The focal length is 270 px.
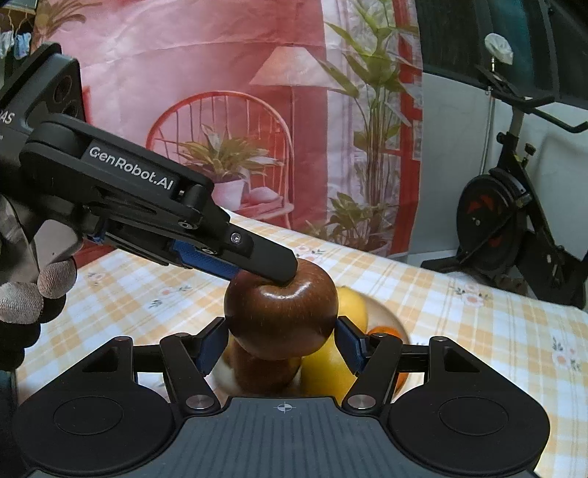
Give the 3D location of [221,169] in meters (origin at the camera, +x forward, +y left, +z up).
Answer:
(0.692, 0.160, 0.232)

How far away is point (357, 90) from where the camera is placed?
68.9 cm

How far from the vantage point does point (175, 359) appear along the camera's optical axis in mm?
77

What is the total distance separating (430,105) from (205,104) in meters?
1.096

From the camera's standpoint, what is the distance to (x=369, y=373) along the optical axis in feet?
0.230

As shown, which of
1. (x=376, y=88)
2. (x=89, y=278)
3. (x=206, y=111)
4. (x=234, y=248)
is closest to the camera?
(x=234, y=248)

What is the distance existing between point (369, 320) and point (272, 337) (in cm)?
20.0

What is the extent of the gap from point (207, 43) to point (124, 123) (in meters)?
0.291

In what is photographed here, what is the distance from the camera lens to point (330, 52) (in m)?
0.612

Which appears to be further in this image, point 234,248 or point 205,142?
point 205,142

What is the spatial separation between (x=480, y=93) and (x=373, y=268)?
1414 millimetres

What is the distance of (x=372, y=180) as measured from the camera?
841mm

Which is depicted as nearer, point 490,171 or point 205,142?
point 205,142

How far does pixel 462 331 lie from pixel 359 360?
0.845 feet

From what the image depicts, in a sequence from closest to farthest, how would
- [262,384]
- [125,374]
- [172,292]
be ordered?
[125,374], [262,384], [172,292]

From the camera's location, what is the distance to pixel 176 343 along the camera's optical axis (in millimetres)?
87

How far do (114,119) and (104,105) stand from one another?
5.0 cm

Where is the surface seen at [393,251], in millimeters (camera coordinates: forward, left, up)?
(1007, -433, 21)

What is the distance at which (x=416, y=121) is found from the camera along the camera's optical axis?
782 millimetres

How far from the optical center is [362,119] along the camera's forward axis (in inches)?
29.06

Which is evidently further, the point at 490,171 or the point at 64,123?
the point at 490,171

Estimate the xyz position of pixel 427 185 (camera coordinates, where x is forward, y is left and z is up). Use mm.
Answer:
(1251, -758, 371)

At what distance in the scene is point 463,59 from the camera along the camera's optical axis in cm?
100.6
